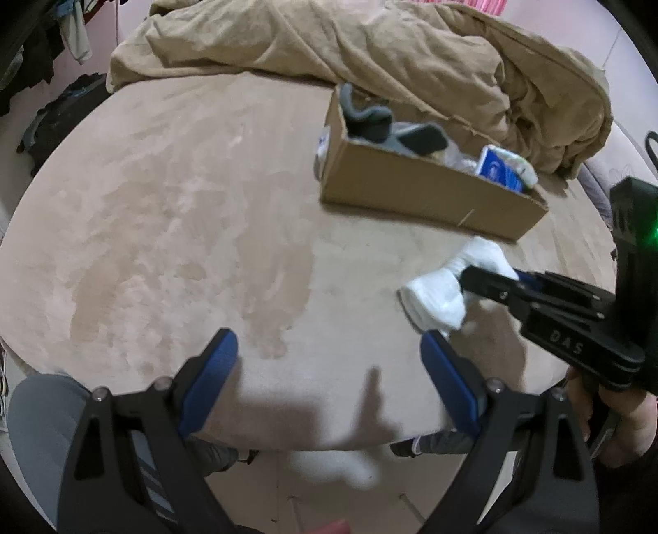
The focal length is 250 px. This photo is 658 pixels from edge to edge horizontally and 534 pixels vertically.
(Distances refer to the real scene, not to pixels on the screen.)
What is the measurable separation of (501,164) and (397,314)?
0.646ft

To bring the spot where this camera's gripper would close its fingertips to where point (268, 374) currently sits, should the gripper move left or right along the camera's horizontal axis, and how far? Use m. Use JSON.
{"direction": "left", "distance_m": 0.037}

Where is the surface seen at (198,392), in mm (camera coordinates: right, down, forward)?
(-46, 46, 74)

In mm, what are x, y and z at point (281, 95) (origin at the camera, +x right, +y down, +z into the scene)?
(-68, -258, 314)

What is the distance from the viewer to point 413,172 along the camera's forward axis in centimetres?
17.5

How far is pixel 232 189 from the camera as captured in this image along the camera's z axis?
0.199 metres

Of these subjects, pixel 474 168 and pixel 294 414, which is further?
pixel 474 168

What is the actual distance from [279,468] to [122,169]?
0.667 meters

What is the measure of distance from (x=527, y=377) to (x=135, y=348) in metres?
0.353

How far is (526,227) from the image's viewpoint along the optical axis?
225mm

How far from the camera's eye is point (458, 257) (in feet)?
0.574

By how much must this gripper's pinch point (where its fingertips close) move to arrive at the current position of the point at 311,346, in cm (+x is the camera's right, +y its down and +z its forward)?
(-1.0, 1.8, 3.0)

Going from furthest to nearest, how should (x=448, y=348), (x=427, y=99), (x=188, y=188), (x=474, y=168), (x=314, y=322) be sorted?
(x=427, y=99) → (x=474, y=168) → (x=188, y=188) → (x=314, y=322) → (x=448, y=348)

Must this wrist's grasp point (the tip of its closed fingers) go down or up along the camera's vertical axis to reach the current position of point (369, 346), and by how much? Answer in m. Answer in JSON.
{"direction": "down", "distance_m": 0.021}

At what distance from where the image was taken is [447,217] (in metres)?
0.222

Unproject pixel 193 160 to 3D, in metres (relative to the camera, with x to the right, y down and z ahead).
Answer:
(-0.131, -0.104, 0.208)

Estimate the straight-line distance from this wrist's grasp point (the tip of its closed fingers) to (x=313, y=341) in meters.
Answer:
0.036

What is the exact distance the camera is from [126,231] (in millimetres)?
162

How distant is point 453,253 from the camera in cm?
22.0

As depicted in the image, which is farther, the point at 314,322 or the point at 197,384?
the point at 314,322

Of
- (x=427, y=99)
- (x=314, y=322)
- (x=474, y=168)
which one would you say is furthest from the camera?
(x=427, y=99)

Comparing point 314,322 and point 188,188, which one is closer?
point 314,322

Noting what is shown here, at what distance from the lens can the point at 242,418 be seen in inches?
5.21

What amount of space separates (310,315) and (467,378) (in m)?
0.113

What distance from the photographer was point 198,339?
0.144 meters

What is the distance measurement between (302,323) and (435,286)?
0.317ft

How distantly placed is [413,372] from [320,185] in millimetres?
173
